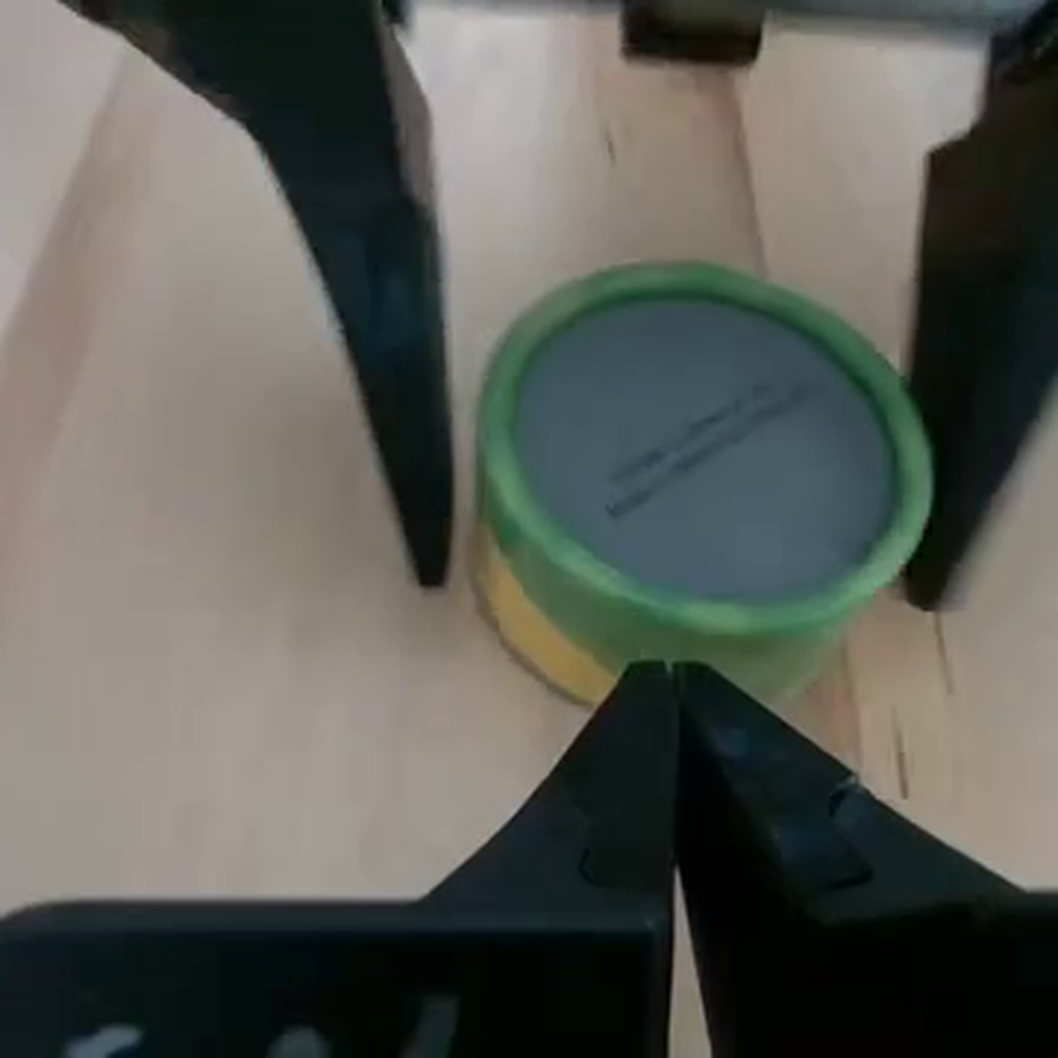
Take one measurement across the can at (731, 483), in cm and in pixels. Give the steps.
True size ≈ 6.1 cm
Edge pixels: (477, 483), (933, 483)
Apparent size = 933 - 477 = 456 px
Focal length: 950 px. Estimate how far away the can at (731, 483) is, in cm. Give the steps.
Depth = focal length · true size / apparent size = 950 · 6.1 / 456 = 12.7 cm
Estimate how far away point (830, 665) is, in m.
0.149
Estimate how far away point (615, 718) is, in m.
0.088
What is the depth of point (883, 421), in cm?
13.5
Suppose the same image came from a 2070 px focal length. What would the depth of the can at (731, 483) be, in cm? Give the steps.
Depth = focal length · true size / apparent size = 2070 · 6.1 / 456 = 27.7 cm
